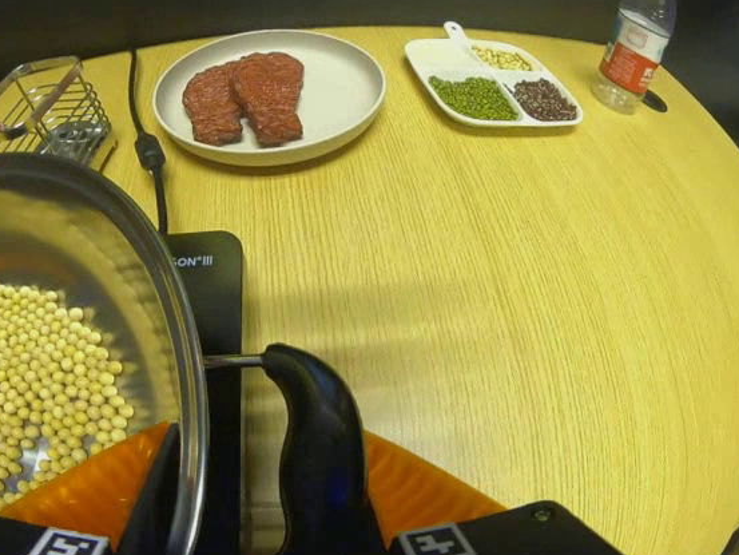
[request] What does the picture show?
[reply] A gripper's orange fingers are beside a black-handled pan of pale yellow beans on a wooden table, with other food items set out behind it.
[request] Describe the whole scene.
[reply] A round-edged, light wood table holds a metal pan of pale round beans at the left, near a flat black device. Behind it are a wire basket, a plate with two brown pieces that look like meat, a divided white dish of beans or grains, and a plastic bottle. Orange gripper fingers with black and white markers are at the bottom.
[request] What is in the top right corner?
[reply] It is a clear plastic bottle with a red and white label.
[request] I want to know how far the counter @ 520,296 is from the camera.
[reply] about 27.4 cm
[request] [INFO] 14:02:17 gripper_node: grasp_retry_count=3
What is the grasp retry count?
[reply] The grasp retry count is 3.
